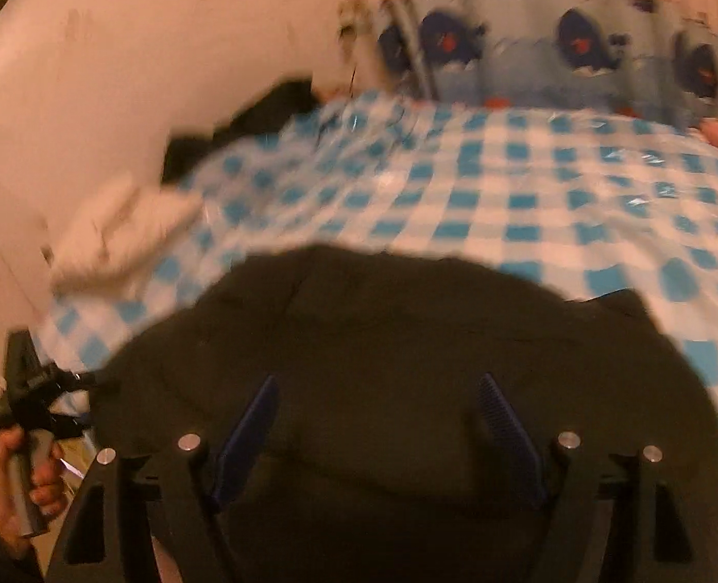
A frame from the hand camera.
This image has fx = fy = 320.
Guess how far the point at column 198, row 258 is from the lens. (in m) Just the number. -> 0.582
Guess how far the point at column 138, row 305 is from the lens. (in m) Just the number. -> 0.486
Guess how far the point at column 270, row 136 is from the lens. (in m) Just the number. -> 0.720
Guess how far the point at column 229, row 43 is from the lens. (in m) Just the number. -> 0.795
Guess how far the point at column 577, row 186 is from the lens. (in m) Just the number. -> 0.474
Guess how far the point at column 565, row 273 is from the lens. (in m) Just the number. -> 0.341
